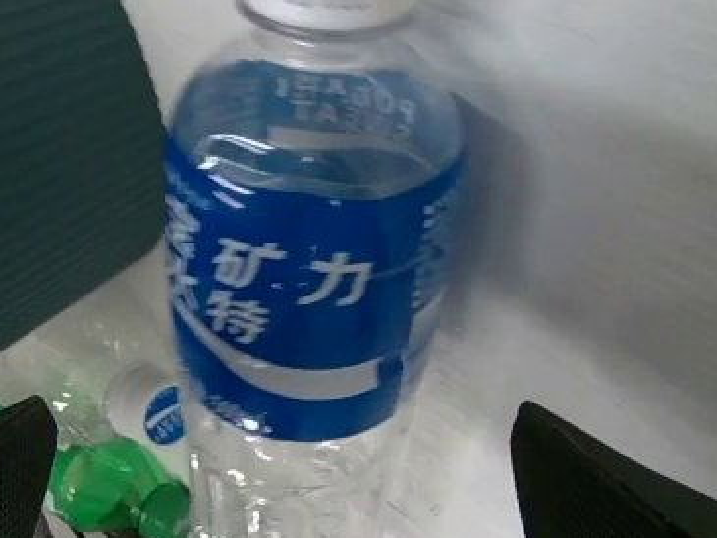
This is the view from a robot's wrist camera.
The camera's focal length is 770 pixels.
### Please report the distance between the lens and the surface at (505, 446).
Approximately 0.216 metres.

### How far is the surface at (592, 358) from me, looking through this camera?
Its depth is about 0.181 metres.

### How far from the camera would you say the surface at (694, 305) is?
0.157 metres from the camera.

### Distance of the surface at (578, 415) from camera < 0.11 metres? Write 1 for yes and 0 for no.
0

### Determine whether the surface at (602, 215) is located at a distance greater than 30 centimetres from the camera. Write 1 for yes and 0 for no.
0

